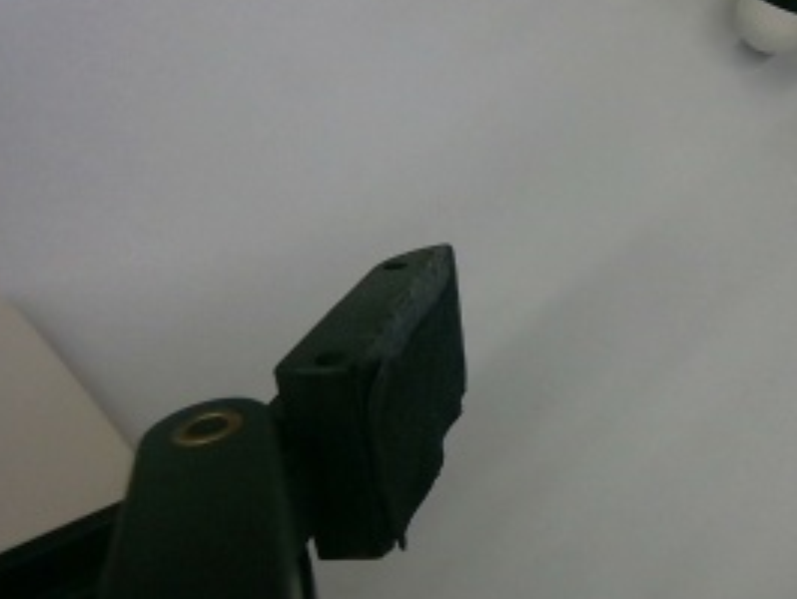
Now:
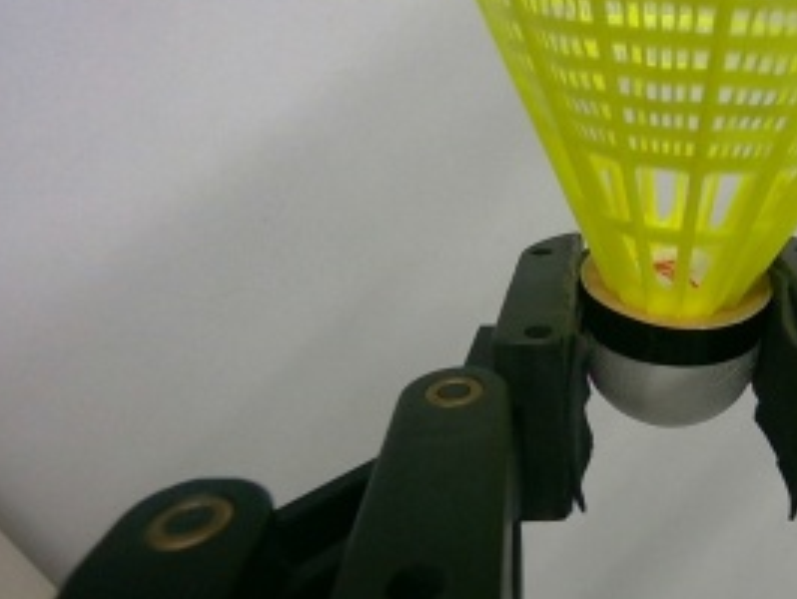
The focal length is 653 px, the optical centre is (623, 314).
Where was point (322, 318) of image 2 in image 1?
hidden
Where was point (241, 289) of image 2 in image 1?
hidden
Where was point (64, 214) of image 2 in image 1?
[236, 245]
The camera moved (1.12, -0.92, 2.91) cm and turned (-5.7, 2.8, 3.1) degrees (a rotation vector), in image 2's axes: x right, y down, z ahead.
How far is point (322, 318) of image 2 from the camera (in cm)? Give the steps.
Match in image 1: hidden, so can't triangulate
Depth ~ 17.7 cm
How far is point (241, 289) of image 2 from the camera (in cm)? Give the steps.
Match in image 1: hidden, so can't triangulate
Depth ~ 17.5 cm
